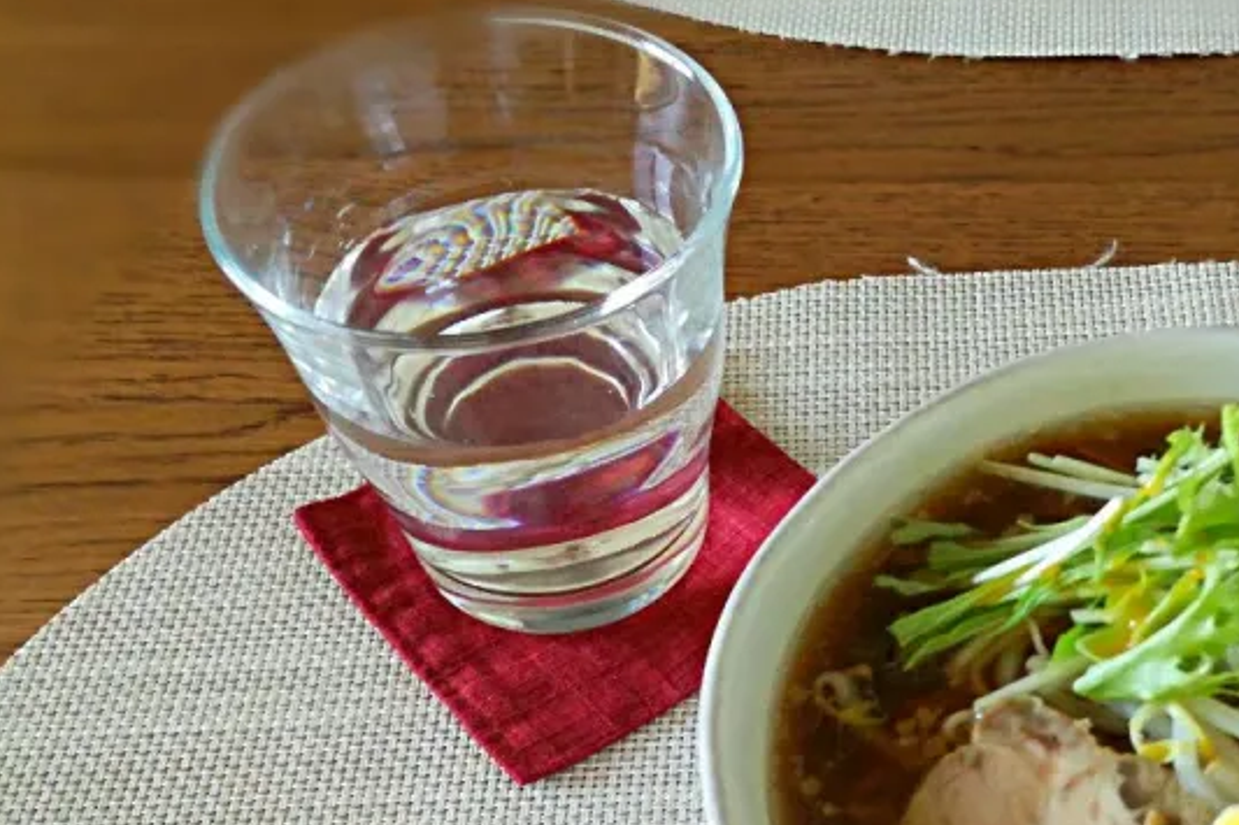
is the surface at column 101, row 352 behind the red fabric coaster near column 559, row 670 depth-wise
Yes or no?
yes
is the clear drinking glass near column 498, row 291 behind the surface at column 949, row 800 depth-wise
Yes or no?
yes
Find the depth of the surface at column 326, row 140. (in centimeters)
It's 43.3 centimeters away.
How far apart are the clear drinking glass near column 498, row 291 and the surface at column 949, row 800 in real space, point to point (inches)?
Just about 5.9 inches.
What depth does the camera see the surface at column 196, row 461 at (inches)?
The depth is 17.7 inches.
